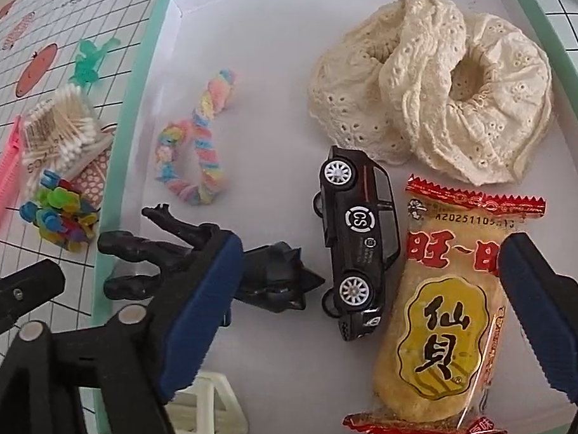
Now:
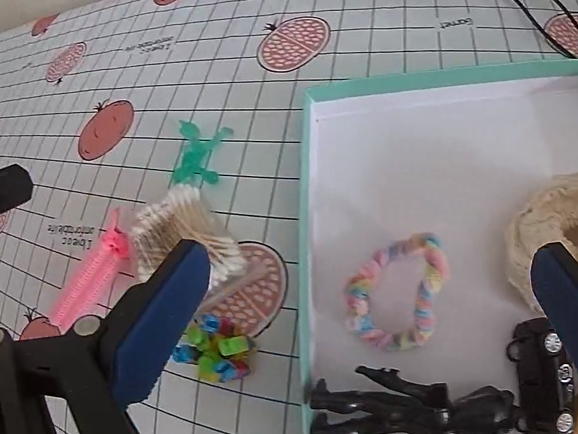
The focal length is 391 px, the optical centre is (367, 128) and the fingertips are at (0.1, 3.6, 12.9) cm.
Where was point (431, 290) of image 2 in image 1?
[207, 117]
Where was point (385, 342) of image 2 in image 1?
[186, 193]
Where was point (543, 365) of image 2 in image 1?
[331, 207]
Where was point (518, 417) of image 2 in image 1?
[319, 290]
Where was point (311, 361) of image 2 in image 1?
[121, 214]
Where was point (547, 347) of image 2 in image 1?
[329, 178]
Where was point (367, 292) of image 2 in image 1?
[173, 140]
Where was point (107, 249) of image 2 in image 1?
[11, 150]
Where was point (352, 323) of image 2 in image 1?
[155, 170]
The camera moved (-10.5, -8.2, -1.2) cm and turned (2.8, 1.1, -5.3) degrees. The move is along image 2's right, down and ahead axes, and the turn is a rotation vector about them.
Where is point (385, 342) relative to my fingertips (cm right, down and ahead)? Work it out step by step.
Match in image 1: (186, 193)
Lens distortion: too large to triangulate
Depth by eye ≈ 18.6 cm
Right of the camera ≈ 1.0 cm
Down from the camera ≈ 11.4 cm
Offset = (right, down, depth) - fingertips = (1.0, 11.4, 18.6) - (0.1, 3.6, 12.9) = (0.9, 7.8, 5.7) cm
Between the fingers? no
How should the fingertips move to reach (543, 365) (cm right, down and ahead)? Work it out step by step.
Match in image 1: (331, 207)
Lens distortion: too large to triangulate
Depth by eye ≈ 15.2 cm
Right of the camera ≈ 8.7 cm
Down from the camera ≈ 11.7 cm
Offset = (right, down, depth) - fingertips = (8.7, 11.7, 15.2) - (0.1, 3.6, 12.9) = (8.6, 8.1, 2.3) cm
Between the fingers? no
